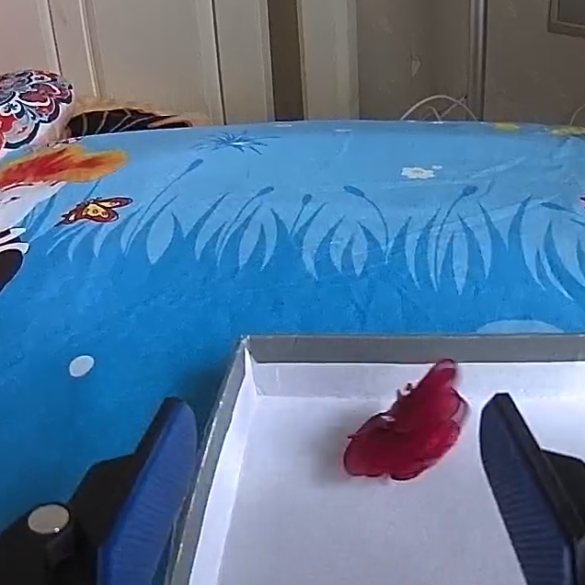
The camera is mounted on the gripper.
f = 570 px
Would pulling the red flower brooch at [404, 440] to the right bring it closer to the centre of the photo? no
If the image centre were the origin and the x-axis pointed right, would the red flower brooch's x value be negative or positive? positive
